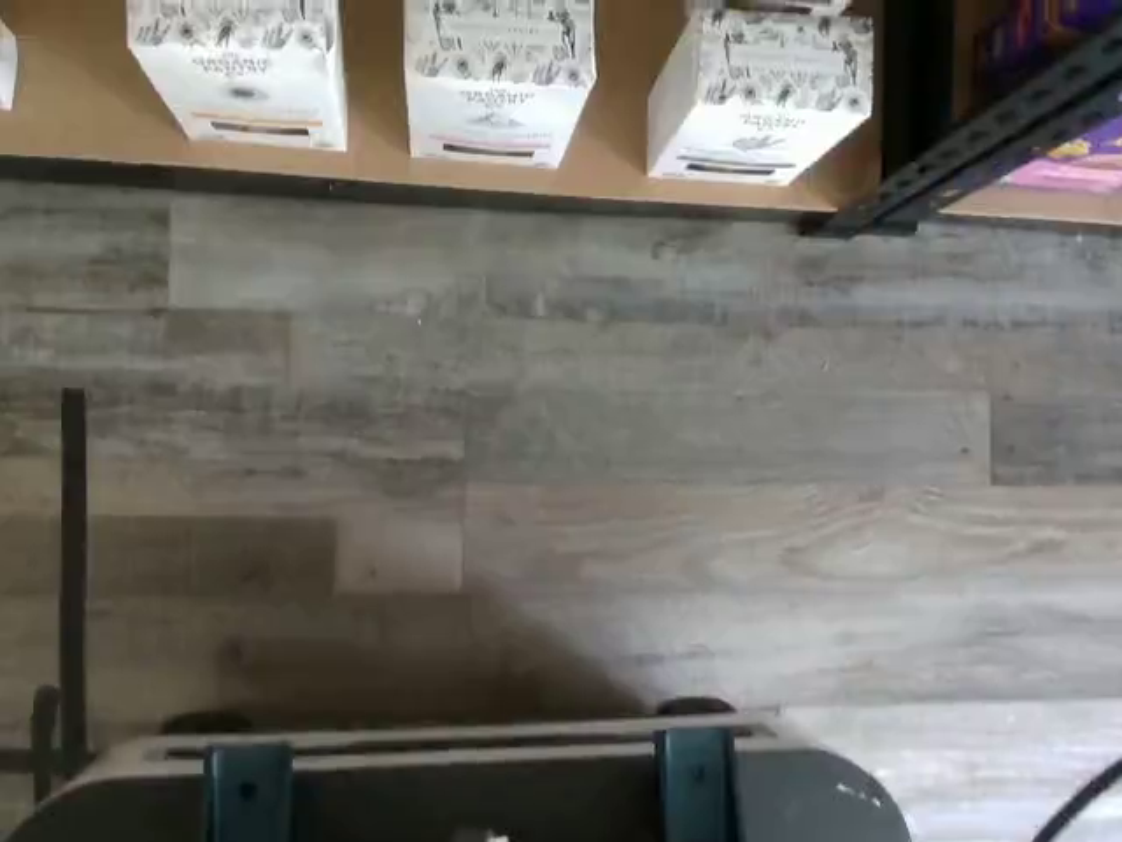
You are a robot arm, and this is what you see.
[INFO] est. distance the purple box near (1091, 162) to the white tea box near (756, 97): 13.0 in
